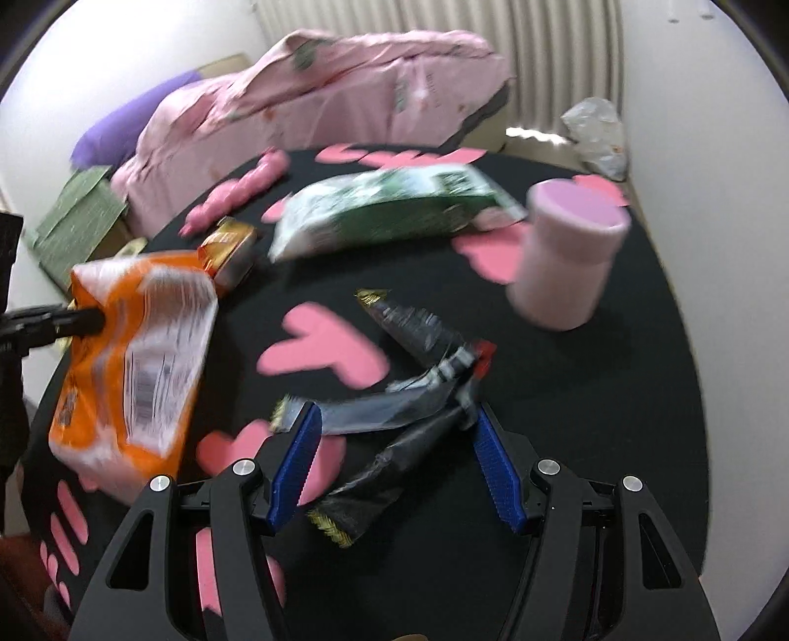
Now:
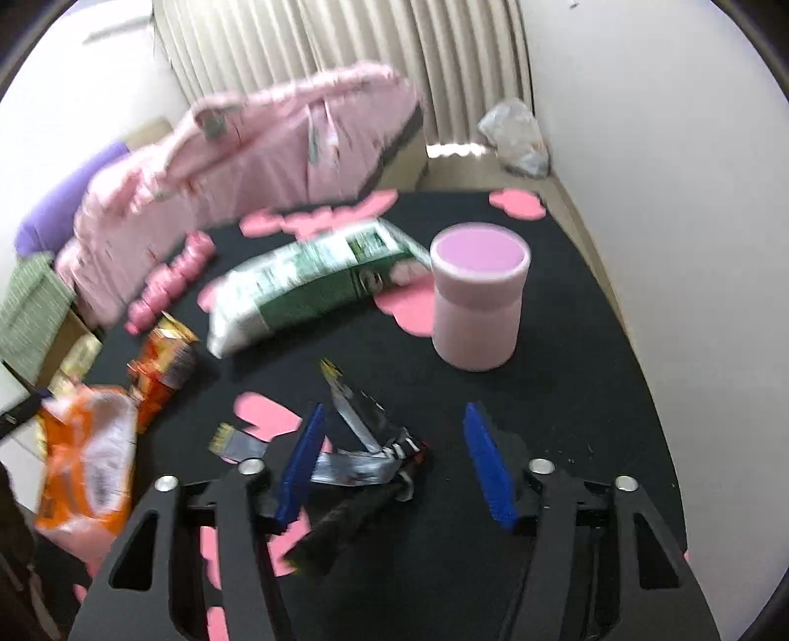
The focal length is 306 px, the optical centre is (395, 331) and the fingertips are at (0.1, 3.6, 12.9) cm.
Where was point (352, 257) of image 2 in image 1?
[440, 190]
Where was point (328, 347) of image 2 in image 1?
[396, 275]
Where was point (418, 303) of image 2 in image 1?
[497, 250]
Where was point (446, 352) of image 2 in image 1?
[523, 302]
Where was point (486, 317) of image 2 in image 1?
[574, 272]
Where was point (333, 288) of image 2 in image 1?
[414, 215]
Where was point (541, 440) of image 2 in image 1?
[598, 412]
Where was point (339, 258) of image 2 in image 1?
[427, 187]
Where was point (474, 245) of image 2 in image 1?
[575, 195]
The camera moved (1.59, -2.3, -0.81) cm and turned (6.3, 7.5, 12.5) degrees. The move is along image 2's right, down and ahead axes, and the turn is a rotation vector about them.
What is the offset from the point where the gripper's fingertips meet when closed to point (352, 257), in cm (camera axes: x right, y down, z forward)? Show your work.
In image 1: (440, 190)
Lens distortion: too large to triangulate
Depth ≈ 21.5 cm
Right of the camera ≈ -3.1 cm
Down from the camera ≈ -5.4 cm
From the fingertips = (right, down, depth) − fingertips = (-3.1, -5.4, 21.5) − (0.1, 3.6, 12.9) = (-3.2, -9.0, 8.6) cm
Would closing now pinch that exact spot? no
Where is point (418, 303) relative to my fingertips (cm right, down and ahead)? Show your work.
In image 1: (497, 250)
Lens distortion: too large to triangulate
Depth ≈ 21.4 cm
Right of the camera = (x − centre x) × depth / focal length = (418 − 395) × 21.4 / 306 = 1.6 cm
Down from the camera = (y − centre y) × depth / focal length = (303 − 331) × 21.4 / 306 = -2.0 cm
From the fingertips = (right, down, depth) − fingertips = (1.6, -2.0, 21.4) − (0.1, 3.6, 12.9) = (1.5, -5.6, 8.5) cm
Would closing now pinch that exact spot? no
